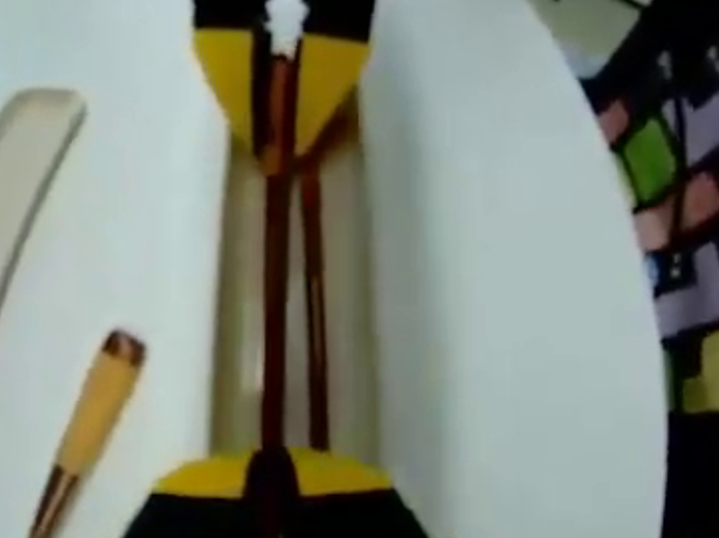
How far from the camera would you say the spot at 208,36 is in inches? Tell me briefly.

About 4.2 inches from the camera.

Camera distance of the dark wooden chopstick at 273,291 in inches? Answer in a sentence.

The dark wooden chopstick at 273,291 sits about 5.4 inches away.

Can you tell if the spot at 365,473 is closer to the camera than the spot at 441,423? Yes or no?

Yes.

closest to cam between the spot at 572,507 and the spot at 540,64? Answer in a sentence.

The spot at 572,507 is the nearer one.

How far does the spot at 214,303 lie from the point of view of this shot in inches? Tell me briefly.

Depth: 5.5 inches.

